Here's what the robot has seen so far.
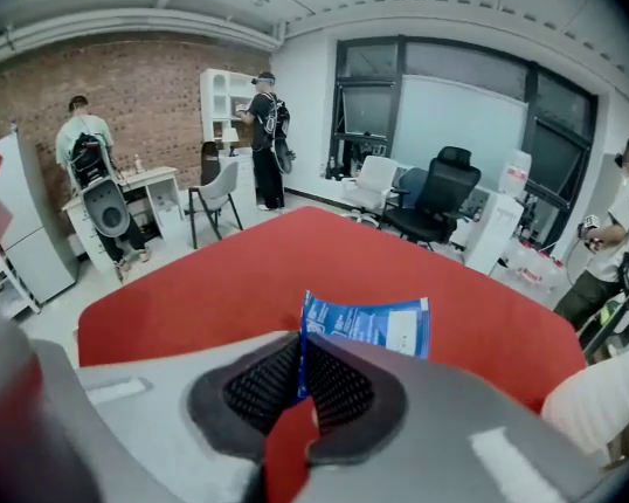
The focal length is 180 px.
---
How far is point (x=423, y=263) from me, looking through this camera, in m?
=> From the lens, point (x=423, y=263) is about 0.34 meters away.
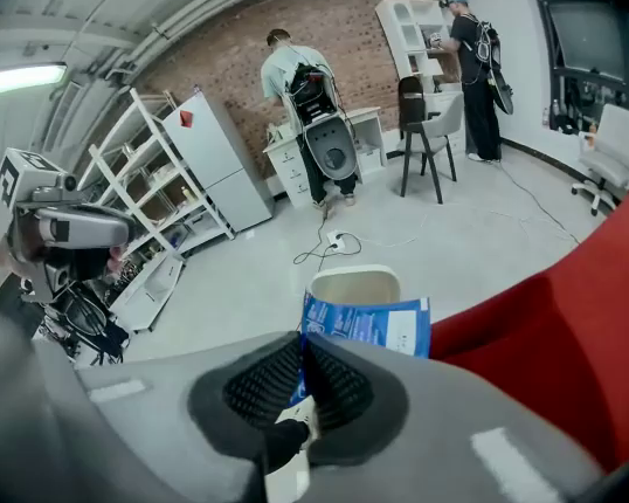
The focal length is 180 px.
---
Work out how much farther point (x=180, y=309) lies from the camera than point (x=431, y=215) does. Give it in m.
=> From the viewpoint, point (x=180, y=309) is farther than point (x=431, y=215) by approximately 0.29 meters.
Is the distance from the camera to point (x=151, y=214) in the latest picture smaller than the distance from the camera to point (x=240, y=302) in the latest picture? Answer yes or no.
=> no
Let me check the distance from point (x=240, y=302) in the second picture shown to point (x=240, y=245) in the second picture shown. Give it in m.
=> distance from point (x=240, y=302) in the second picture shown to point (x=240, y=245) in the second picture shown is roughly 0.81 meters
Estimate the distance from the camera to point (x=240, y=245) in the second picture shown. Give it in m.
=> In camera coordinates, point (x=240, y=245) in the second picture shown has a depth of 1.91 meters.
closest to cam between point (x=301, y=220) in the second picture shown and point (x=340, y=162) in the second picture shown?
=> Of point (x=301, y=220) in the second picture shown and point (x=340, y=162) in the second picture shown, the camera is closer to point (x=340, y=162) in the second picture shown.
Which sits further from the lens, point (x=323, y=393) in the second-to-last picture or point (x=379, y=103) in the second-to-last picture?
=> Looking at point (x=379, y=103) in the second-to-last picture and point (x=323, y=393) in the second-to-last picture, the one further back is point (x=379, y=103) in the second-to-last picture.
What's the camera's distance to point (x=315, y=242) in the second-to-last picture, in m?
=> The distance from the camera to point (x=315, y=242) in the second-to-last picture comes out to 0.36 meters.
